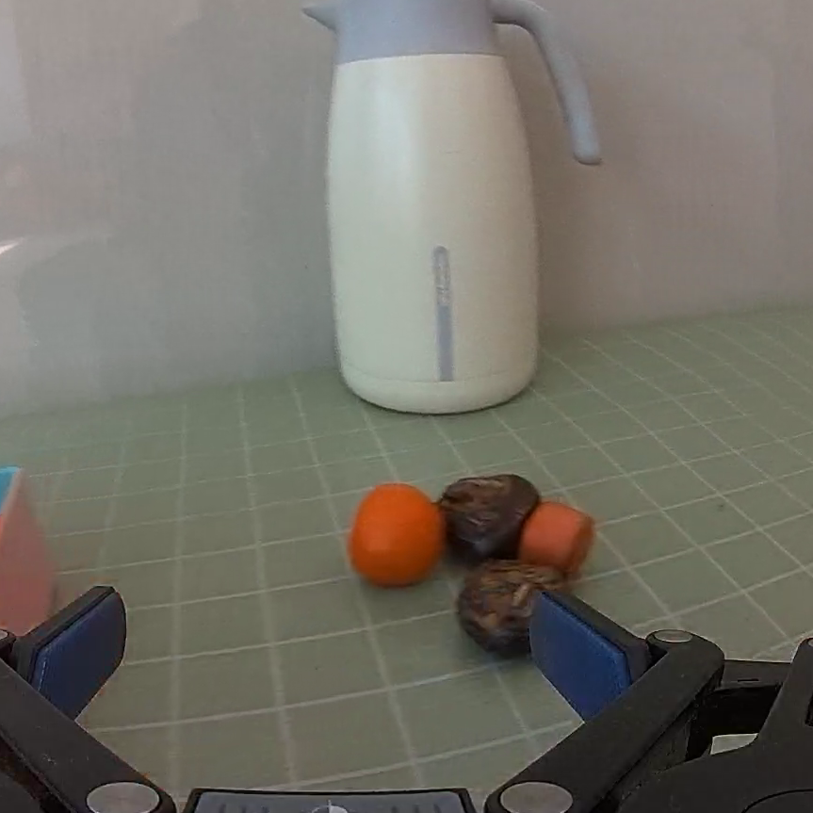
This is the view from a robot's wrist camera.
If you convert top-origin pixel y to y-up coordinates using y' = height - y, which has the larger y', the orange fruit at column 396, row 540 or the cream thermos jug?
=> the cream thermos jug
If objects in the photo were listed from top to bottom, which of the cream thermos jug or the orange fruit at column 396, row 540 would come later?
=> the orange fruit
